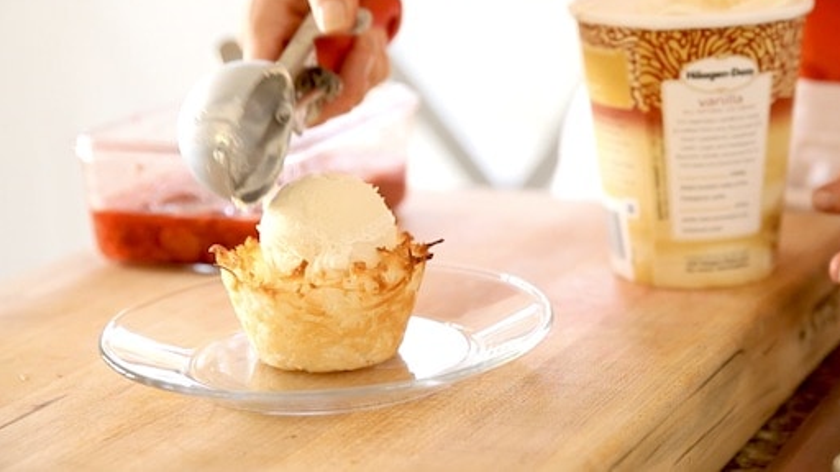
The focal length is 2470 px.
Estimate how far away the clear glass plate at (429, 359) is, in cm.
102.6
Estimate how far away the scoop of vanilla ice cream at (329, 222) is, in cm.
100.2
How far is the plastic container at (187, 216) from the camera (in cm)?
120.6
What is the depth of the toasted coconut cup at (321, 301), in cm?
99.7
